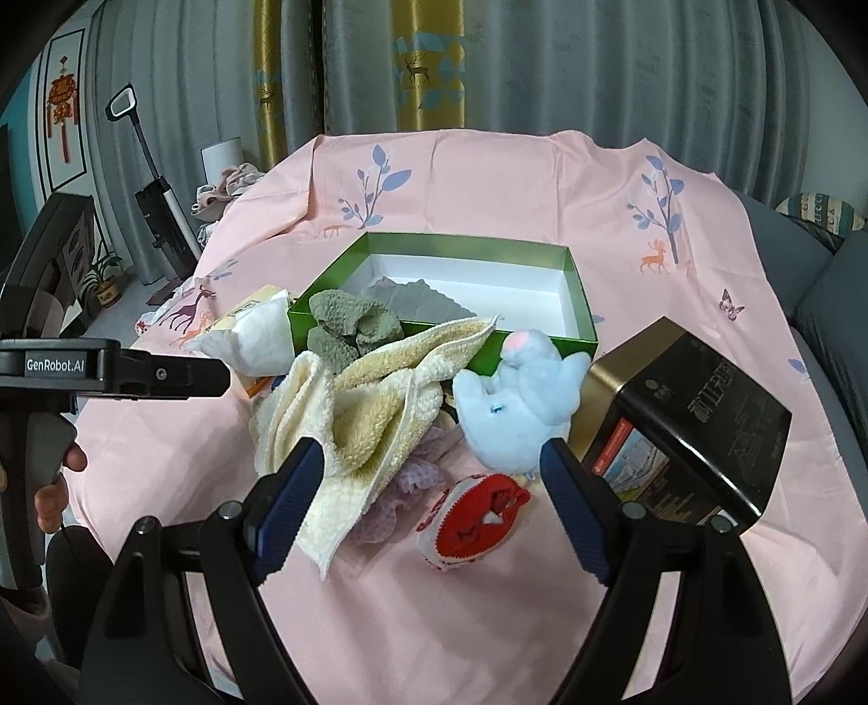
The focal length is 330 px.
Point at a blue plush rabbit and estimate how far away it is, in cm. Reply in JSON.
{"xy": [516, 407], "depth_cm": 19.8}
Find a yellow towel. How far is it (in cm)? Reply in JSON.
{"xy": [353, 418], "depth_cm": 19.0}
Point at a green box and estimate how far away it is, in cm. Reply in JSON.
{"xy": [581, 303], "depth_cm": 29.6}
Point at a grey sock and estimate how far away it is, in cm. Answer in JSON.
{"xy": [413, 298], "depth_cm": 36.4}
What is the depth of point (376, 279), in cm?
46.1
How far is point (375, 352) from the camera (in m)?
0.232
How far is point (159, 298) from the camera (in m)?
1.313
